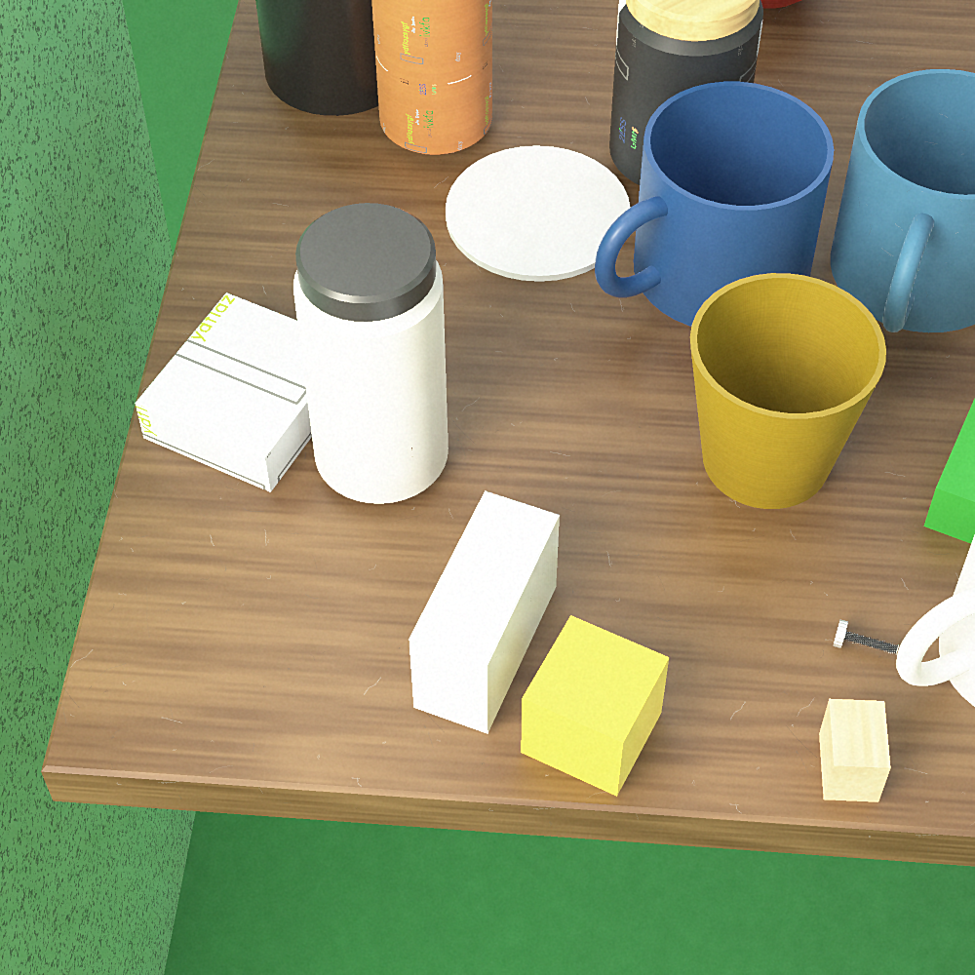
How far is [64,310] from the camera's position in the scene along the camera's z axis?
1.111 m

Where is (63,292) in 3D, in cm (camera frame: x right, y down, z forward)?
(-25.7, -11.8, 110.7)

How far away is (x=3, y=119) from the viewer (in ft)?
3.202

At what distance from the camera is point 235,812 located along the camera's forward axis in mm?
775

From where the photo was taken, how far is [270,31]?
3.200 feet

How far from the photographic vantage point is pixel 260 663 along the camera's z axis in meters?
0.789

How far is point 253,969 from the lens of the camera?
151.5cm

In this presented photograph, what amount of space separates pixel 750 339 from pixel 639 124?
154 mm

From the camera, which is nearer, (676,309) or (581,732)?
(581,732)

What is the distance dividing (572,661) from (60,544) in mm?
498

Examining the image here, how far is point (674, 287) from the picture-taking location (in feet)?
2.931

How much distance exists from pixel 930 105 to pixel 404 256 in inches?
12.30

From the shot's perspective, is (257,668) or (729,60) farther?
(729,60)

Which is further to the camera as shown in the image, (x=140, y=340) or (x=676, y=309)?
(x=140, y=340)

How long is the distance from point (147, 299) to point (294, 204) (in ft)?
1.262

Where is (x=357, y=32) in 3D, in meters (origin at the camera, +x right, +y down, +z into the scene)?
(-0.069, -0.240, 0.961)

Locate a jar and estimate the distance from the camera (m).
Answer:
(372, 351), 0.751 m

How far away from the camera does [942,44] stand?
103.8 cm

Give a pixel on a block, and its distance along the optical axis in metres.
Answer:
(854,750), 0.730 metres
